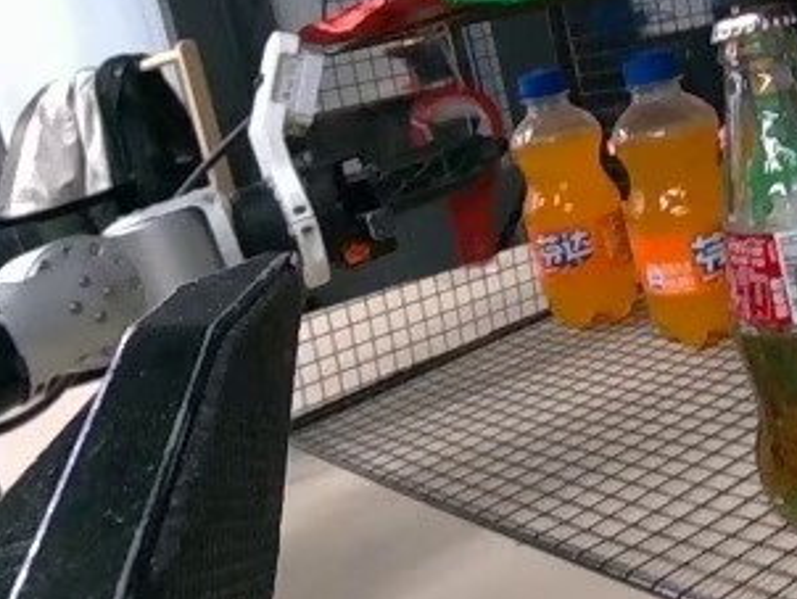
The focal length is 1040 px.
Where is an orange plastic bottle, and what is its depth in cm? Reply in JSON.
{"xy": [573, 209], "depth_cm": 61.6}
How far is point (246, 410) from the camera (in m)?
0.079
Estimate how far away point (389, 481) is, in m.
0.500
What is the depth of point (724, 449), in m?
0.449
